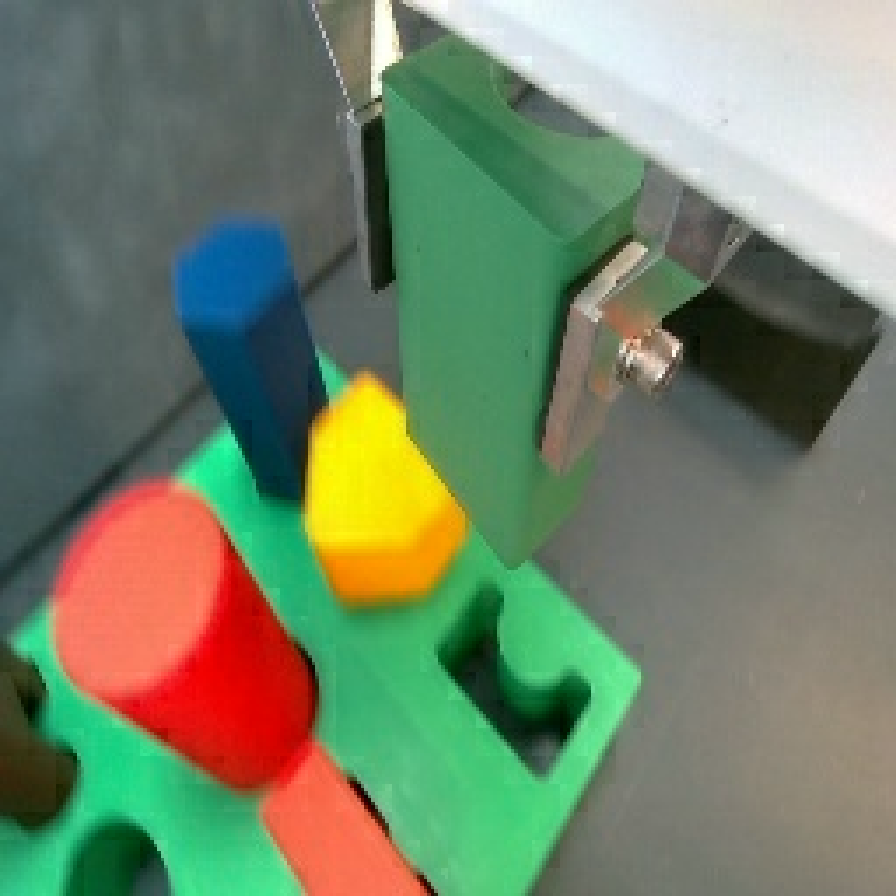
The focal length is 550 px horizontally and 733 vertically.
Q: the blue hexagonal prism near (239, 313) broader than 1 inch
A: yep
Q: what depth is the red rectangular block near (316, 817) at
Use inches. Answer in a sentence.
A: From the viewpoint of this photo, the red rectangular block near (316, 817) is 6.9 inches away.
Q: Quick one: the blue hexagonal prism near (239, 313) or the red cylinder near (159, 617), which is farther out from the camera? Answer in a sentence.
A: As for the red cylinder near (159, 617) and the blue hexagonal prism near (239, 313), the farther away is the blue hexagonal prism.
